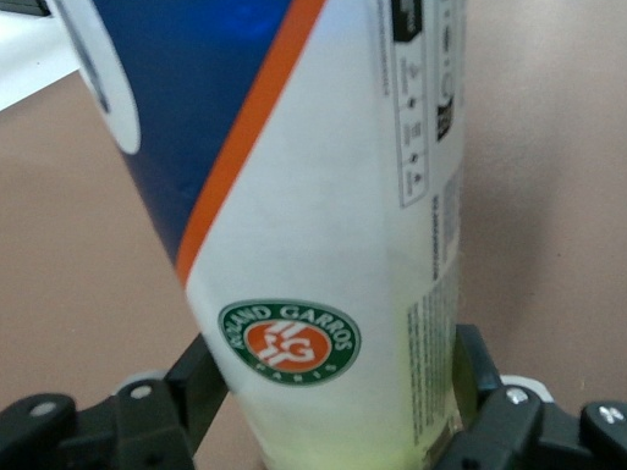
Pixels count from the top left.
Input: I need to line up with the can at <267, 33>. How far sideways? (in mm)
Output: Roughly 6 millimetres left.
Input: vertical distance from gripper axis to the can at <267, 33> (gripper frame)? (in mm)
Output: Roughly 93 millimetres up.
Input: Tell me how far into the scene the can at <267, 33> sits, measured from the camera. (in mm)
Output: Roughly 74 millimetres.
